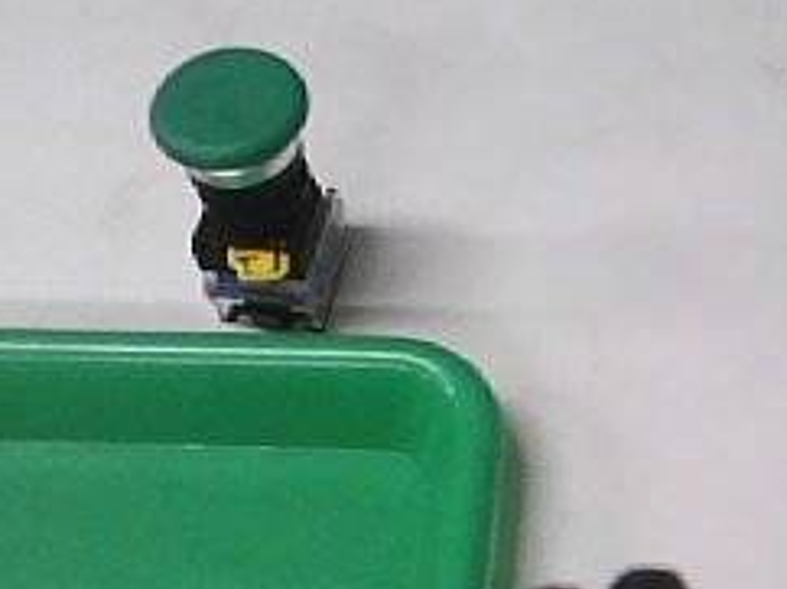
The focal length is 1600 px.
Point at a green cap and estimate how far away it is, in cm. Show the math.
Location: (232, 105)
Opposite edges: (151, 110), (307, 110)
Size in pixels = 307 - 151 = 156 px
Actual size: about 3.7 cm
Depth = focal length * actual size / size in pixels = 1600 * 3.7 / 156 = 37.9 cm
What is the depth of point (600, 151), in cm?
47.5
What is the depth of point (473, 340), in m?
0.435
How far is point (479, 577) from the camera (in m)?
0.367
